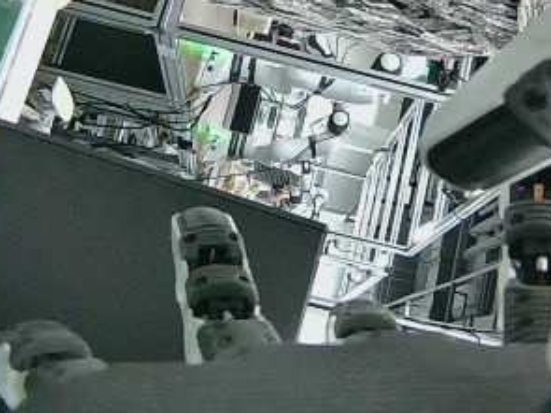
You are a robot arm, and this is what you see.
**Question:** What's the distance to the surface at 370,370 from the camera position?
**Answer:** 4.4 inches from the camera.

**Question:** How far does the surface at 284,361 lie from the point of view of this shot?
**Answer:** Roughly 4.5 inches from the viewpoint.

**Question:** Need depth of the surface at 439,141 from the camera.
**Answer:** I'd say 5.9 inches.

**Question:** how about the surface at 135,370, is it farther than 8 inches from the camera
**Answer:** nope

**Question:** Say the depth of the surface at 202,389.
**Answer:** Around 4.3 inches.

